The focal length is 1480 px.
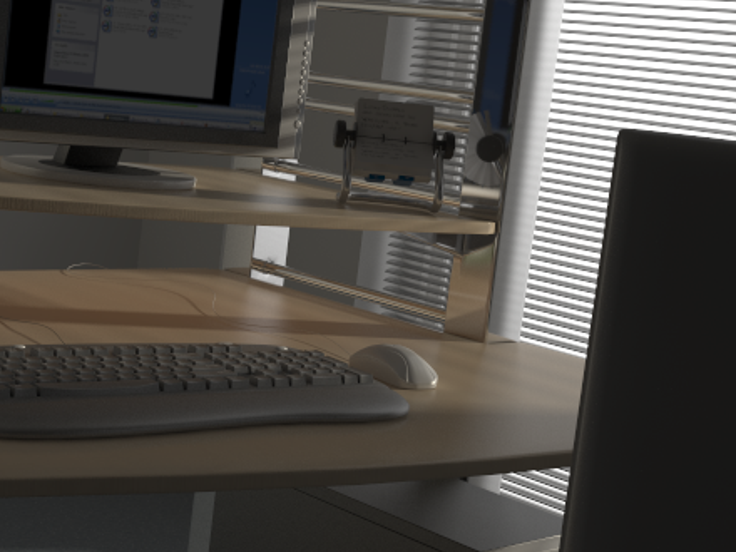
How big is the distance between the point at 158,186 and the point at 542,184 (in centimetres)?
152

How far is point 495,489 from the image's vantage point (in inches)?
78.7

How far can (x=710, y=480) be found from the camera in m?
0.83

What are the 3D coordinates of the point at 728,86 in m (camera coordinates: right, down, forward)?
(0.66, -0.35, 2.73)

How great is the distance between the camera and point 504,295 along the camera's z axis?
6.36 feet

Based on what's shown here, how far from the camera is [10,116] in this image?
167 centimetres

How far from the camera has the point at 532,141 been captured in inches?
75.7

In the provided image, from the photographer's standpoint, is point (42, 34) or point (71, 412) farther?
point (42, 34)

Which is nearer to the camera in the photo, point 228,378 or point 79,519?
point 228,378

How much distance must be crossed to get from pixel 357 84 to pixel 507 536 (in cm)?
73

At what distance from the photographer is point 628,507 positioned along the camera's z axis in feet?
2.74

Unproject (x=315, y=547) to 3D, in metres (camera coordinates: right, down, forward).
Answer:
(-0.06, 0.33, 1.81)

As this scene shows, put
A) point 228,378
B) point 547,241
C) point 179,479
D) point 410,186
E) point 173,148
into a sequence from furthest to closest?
point 547,241 > point 410,186 > point 173,148 > point 228,378 > point 179,479

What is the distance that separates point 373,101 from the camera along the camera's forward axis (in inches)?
74.9

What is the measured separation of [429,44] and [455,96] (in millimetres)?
1361

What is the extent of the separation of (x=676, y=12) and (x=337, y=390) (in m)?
1.73

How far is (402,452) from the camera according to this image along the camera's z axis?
52.1 inches

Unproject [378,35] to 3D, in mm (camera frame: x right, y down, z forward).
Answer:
(24, -527, 3236)

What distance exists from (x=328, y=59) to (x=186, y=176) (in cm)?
152

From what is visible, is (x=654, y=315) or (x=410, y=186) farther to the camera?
(x=410, y=186)

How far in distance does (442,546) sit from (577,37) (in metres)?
1.67

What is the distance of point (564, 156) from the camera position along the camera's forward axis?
3.12m

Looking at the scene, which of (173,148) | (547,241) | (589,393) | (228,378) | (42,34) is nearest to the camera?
(589,393)
